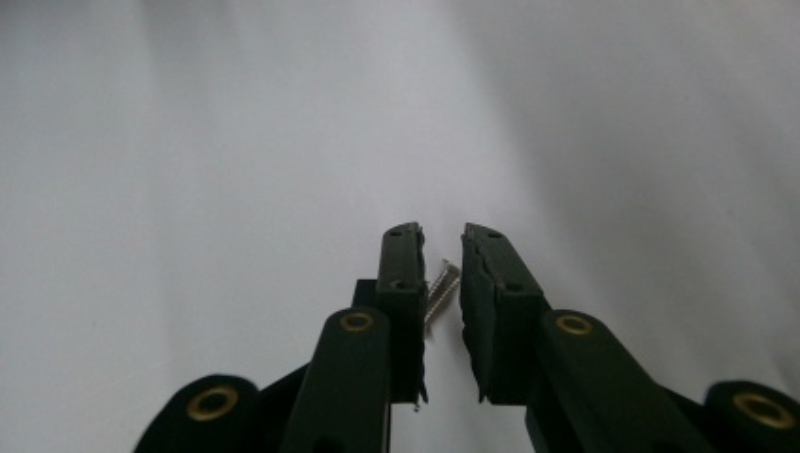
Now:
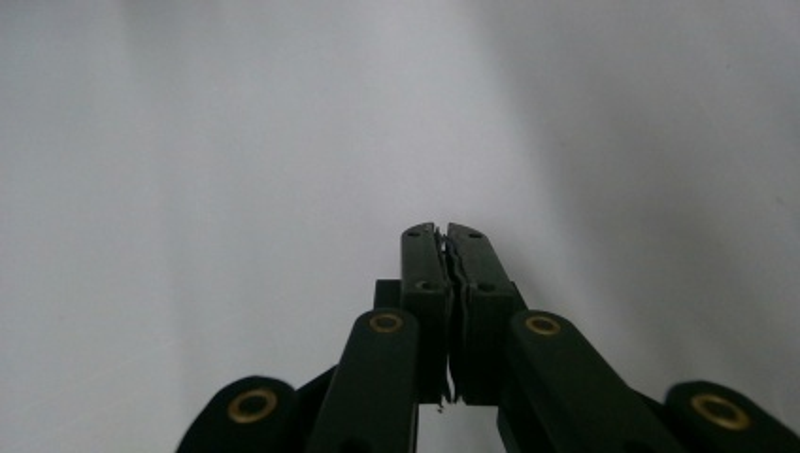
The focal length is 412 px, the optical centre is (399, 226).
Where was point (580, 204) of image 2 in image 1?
[562, 218]
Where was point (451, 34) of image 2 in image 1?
[450, 71]
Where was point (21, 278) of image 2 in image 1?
[61, 286]
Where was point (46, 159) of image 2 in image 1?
[82, 178]
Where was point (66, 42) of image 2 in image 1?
[100, 72]
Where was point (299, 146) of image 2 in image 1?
[316, 167]
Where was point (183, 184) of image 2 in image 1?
[212, 200]
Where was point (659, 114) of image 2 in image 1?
[627, 141]
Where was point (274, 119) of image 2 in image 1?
[294, 143]
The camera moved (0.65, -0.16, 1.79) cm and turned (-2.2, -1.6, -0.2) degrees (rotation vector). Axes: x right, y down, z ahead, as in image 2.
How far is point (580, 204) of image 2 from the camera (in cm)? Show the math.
Match in image 1: (562, 218)
Lens distortion: small
Corrected for the turn = (562, 218) rotated by (2.2, 1.6, 0.2) degrees = (576, 203)
Disparity in x = 576 - 580 = -4 px, too small to triangulate
Depth ≈ 11.3 cm
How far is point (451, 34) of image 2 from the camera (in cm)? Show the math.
Match in image 1: (450, 71)
Lens distortion: small
Corrected for the turn = (450, 71) rotated by (2.2, 1.6, 0.2) degrees = (463, 52)
Disparity in y = 52 - 34 = 18 px
Pixels from centre = 52 - 226 = -174 px
Depth = (focal length * move down - pixels from centre * move ahead) / disparity = (412 * (-0.16) - (-174) * 1.79) / 18 = (-65.92 - (-311.46)) / 18 = 245.54 / 18 = 13.6 cm
